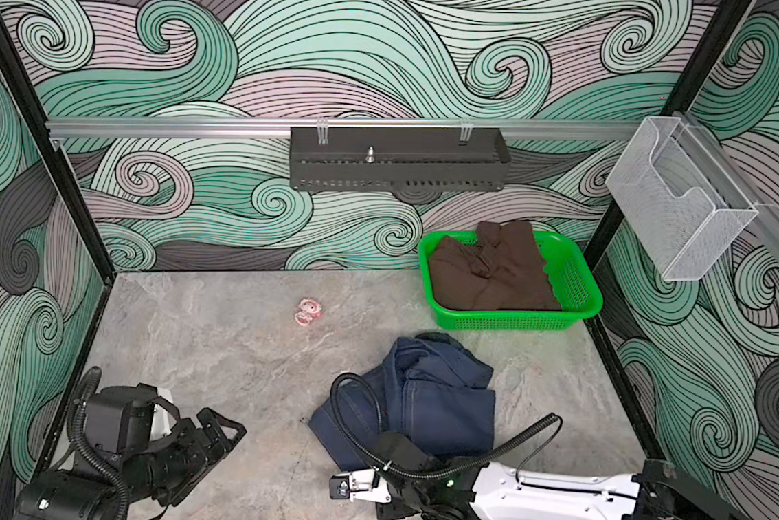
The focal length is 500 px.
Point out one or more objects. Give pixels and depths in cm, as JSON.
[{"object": "horizontal aluminium back rail", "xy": [519, 128], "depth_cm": 99.2}, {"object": "small pink white toy", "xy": [308, 309], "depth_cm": 113.3}, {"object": "green plastic basket", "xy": [578, 291], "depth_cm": 113.5}, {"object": "brown folded trousers", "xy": [505, 267], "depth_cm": 116.1}]
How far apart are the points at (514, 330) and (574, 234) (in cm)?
31.0
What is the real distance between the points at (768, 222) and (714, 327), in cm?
21.1
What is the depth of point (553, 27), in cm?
86.6
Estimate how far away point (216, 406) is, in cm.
99.6
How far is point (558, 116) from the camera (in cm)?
99.0
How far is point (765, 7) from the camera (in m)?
0.787
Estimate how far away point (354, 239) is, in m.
1.229
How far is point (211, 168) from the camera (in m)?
1.075
